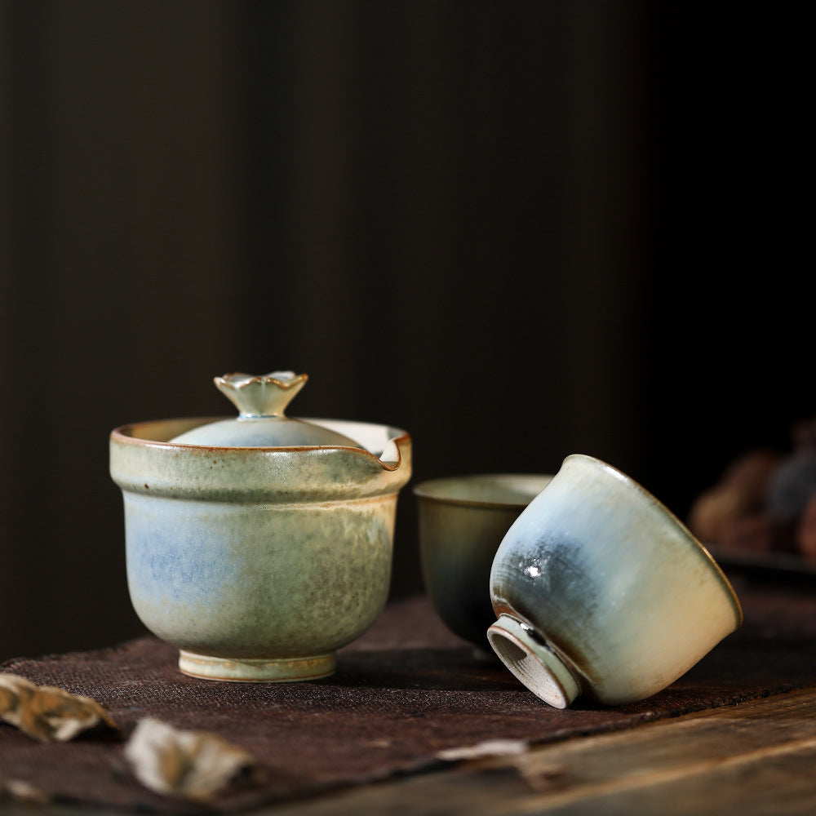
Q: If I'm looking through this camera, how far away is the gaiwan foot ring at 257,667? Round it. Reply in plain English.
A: Maybe 59 centimetres.
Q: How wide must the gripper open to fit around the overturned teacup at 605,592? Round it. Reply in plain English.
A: Close to 7 centimetres.
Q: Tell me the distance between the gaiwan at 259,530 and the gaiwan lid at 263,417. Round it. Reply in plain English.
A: ~5 centimetres
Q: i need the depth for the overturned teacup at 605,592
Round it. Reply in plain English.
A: 54 centimetres, roughly.
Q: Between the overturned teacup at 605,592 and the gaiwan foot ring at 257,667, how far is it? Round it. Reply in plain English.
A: They're about 12 centimetres apart.
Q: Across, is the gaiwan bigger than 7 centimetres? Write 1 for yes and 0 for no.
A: 1
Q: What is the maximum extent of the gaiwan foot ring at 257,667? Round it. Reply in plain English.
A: Around 5 centimetres long.
